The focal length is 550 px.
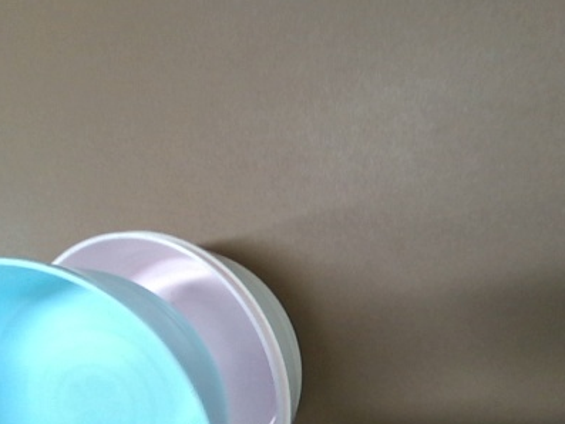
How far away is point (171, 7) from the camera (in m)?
0.25

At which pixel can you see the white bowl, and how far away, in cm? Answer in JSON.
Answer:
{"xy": [285, 340], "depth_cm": 21.1}

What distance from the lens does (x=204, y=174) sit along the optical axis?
0.25 meters

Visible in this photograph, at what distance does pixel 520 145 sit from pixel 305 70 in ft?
0.29

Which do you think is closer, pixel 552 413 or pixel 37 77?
pixel 552 413

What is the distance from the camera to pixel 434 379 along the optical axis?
0.21m

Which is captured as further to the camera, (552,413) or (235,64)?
(235,64)

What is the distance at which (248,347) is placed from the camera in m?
0.23

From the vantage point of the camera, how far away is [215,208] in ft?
0.80

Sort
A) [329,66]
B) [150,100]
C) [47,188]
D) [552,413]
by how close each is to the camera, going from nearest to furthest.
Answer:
1. [552,413]
2. [329,66]
3. [150,100]
4. [47,188]

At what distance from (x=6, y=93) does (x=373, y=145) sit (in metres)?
0.20

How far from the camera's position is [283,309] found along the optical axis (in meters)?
0.23

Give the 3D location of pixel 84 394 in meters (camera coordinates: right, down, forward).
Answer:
(-0.068, 0.063, 0.182)

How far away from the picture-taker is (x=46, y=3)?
27.9 cm

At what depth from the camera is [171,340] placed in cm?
14.3

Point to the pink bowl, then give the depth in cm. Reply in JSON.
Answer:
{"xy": [229, 326], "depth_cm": 23.2}

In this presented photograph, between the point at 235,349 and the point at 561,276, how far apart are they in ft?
0.42

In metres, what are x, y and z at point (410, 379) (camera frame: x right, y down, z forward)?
(0.050, 0.065, 0.212)

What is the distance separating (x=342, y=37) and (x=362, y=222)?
7.3cm
